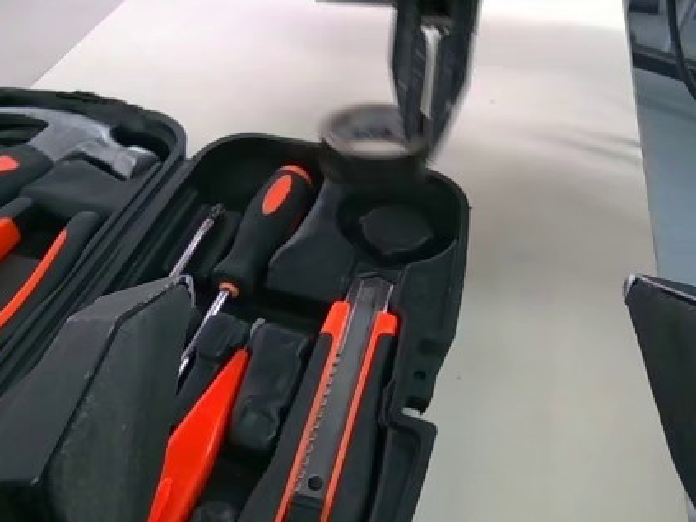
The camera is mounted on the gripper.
Of point (x=0, y=125) and point (x=426, y=338), the one sitting further away is point (x=0, y=125).
In camera coordinates, point (x=349, y=404) has a depth of 0.238 metres.
Between the black tool case located at (x=440, y=315) and point (x=247, y=443), the one lying at greater depth is the black tool case located at (x=440, y=315).
The front-to-back separation from point (x=408, y=351) back to point (x=249, y=231) is 0.043 metres.
Measured from the camera, point (x=178, y=157) is 0.332 metres away.
In the real scene, the black tool case located at (x=440, y=315) and point (x=247, y=443) are separated by 0.092 metres, point to point.
